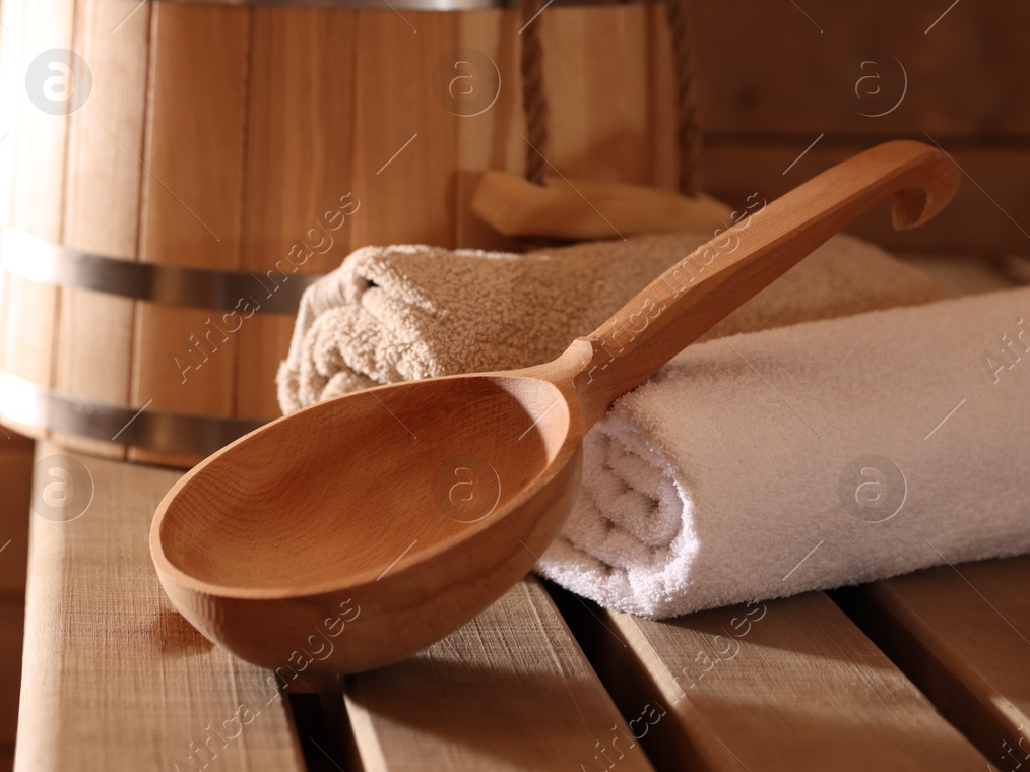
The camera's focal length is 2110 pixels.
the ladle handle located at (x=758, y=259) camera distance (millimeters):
783
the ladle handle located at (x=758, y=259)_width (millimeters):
25
